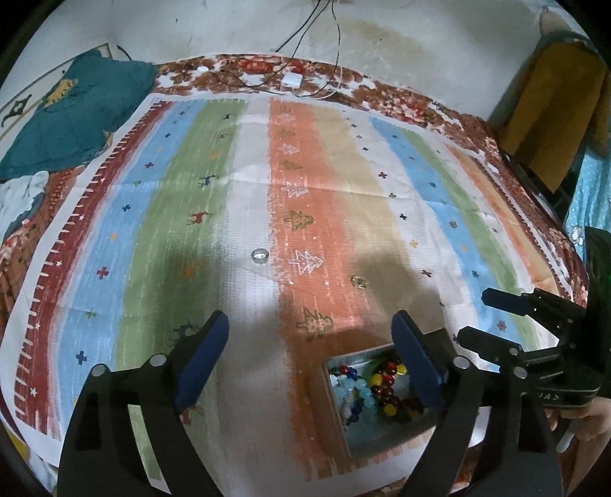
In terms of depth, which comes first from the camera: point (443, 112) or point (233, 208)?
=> point (233, 208)
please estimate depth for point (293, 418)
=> 18.4 centimeters
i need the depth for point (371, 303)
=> 28.2 centimeters
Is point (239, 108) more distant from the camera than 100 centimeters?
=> no
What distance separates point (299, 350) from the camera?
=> 23.0 centimeters
